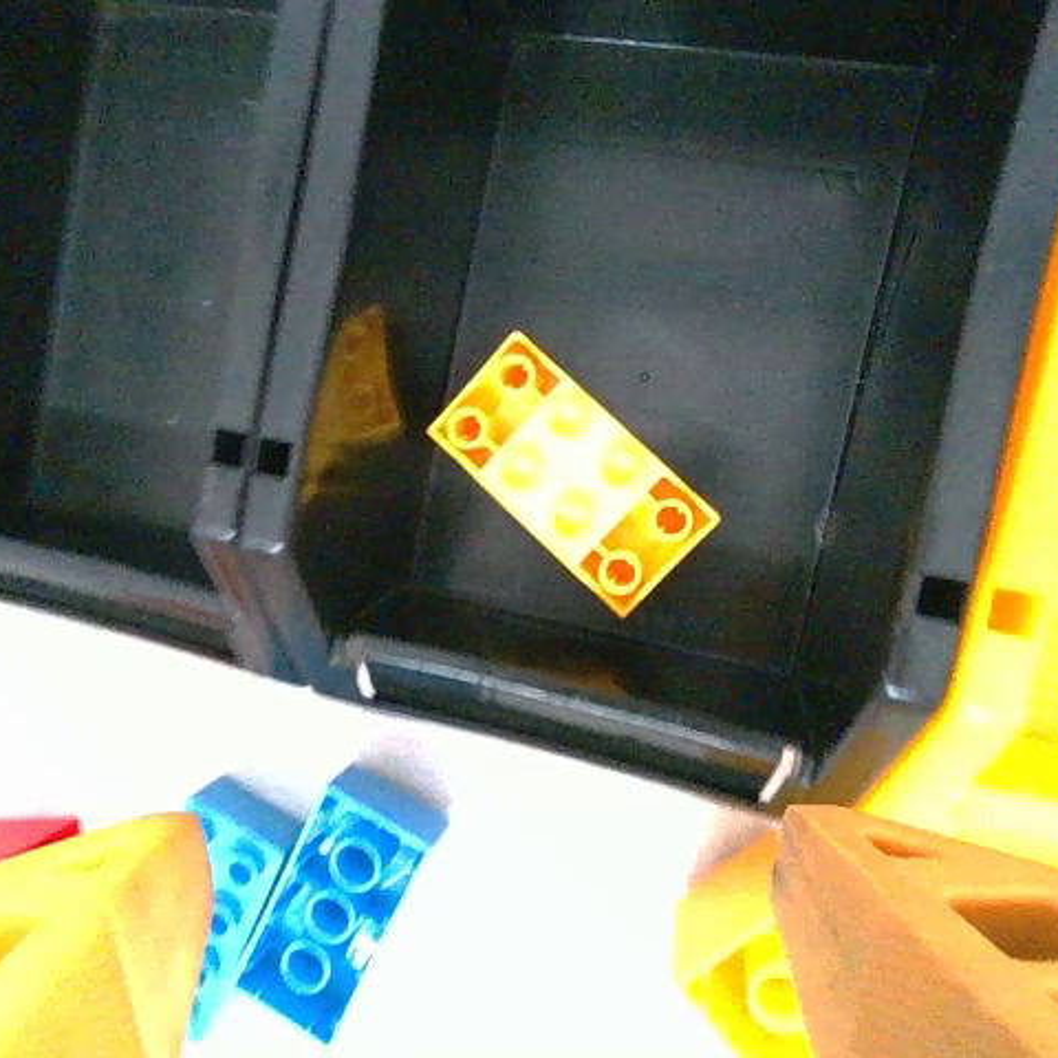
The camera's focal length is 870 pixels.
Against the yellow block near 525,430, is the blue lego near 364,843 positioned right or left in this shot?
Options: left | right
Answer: left
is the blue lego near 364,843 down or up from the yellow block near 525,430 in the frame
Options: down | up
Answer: down
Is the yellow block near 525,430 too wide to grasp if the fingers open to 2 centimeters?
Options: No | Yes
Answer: Yes
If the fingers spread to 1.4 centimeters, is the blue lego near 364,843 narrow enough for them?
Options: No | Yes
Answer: No
